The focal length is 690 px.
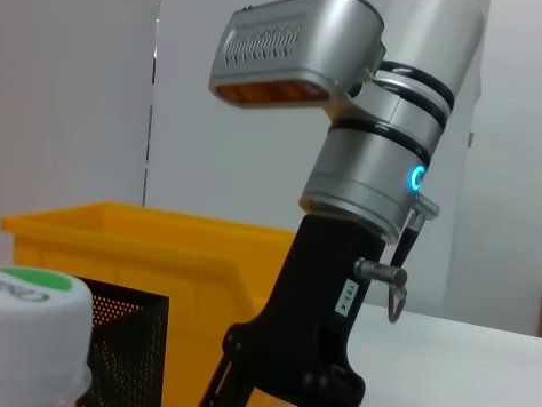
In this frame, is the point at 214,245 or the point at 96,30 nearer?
the point at 214,245

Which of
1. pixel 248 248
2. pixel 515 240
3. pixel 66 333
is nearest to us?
pixel 66 333

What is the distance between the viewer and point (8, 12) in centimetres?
63.5

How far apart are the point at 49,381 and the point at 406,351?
23.51 inches

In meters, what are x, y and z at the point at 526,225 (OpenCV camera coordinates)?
(0.895, 0.080, 2.500)

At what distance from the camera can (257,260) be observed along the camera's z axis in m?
0.585

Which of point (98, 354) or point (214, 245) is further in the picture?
point (214, 245)

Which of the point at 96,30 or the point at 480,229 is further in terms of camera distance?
the point at 480,229

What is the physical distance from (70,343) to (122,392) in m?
0.237

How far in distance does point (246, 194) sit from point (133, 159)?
6.03 inches

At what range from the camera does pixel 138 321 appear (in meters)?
0.354

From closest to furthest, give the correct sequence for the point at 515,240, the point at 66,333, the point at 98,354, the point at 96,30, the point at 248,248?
the point at 66,333 < the point at 98,354 < the point at 248,248 < the point at 96,30 < the point at 515,240

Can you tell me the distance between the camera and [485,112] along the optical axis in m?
2.488

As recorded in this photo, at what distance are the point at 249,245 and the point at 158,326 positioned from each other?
0.218m

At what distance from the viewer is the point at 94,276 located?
48.9 cm

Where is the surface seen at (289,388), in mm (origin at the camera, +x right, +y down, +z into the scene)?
(9, 87, 324)

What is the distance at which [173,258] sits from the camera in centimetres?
46.4

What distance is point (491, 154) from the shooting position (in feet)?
8.206

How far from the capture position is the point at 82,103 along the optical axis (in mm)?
768

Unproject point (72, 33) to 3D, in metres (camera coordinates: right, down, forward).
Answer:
(-0.207, -0.178, 0.732)

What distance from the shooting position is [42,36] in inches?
26.98

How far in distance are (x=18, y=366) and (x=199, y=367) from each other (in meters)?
0.366

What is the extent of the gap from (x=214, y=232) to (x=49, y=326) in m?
0.474
